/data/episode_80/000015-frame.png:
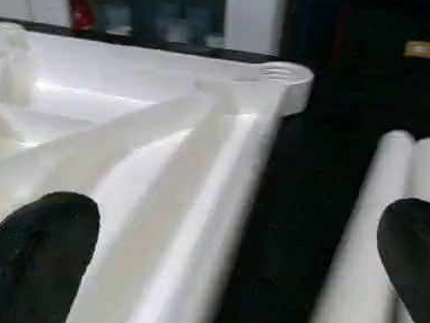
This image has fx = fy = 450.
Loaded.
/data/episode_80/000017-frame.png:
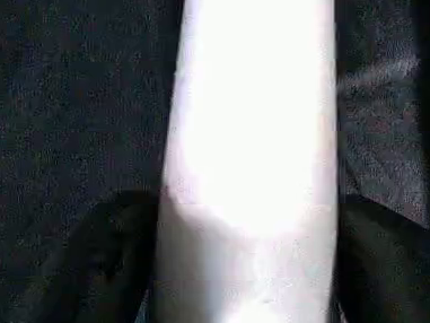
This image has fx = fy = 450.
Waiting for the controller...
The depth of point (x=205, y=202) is 8.8 centimeters.
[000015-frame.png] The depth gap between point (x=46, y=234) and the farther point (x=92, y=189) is 25.2 centimeters.
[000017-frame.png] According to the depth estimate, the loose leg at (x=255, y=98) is 9.4 centimeters from the camera.
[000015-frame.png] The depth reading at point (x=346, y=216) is 32.8 centimeters.
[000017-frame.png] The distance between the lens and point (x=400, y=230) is 8.3 centimeters.
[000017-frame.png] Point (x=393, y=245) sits 8.0 centimeters from the camera.
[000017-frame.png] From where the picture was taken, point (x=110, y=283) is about 7.3 centimeters away.
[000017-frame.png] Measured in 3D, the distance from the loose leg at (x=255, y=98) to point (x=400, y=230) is 3.9 centimeters.
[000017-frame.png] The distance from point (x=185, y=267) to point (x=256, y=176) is 2.3 centimeters.
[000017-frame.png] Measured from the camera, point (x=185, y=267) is 8.6 centimeters away.
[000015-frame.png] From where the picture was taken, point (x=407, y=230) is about 8.8 centimeters away.
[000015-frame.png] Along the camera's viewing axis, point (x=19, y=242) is 7.1 centimeters out.
